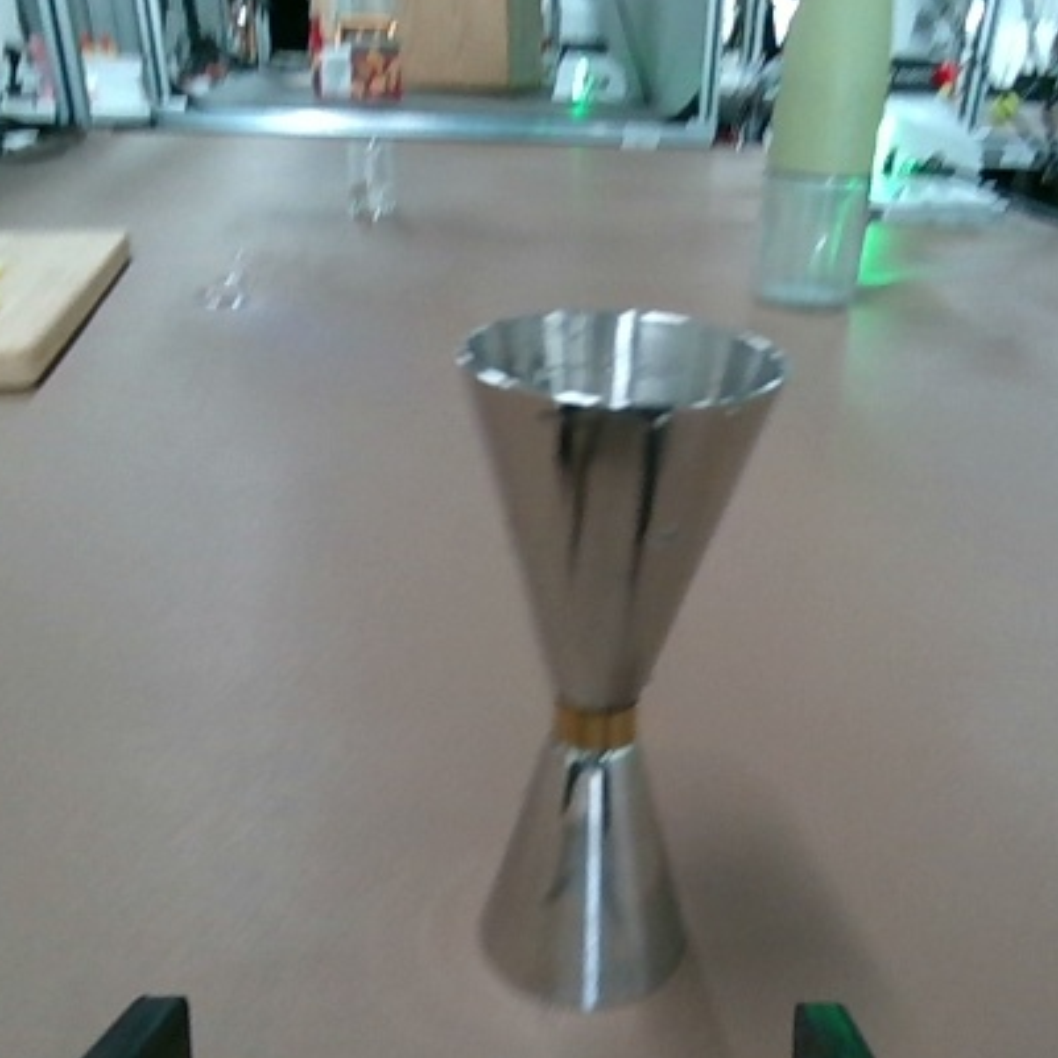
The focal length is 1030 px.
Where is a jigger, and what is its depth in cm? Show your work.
Position in the image: (608, 687)
Edges: (621, 312), (621, 1003)
Size in the image = 1003 - 312 = 691 px
Actual size ≈ 12.1 cm
Distance from the camera = focal length · actual size / size in the image = 1030 · 12.1 / 691 = 18.0 cm
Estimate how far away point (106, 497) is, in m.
0.375
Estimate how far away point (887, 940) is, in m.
0.201
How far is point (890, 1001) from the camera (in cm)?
18.8
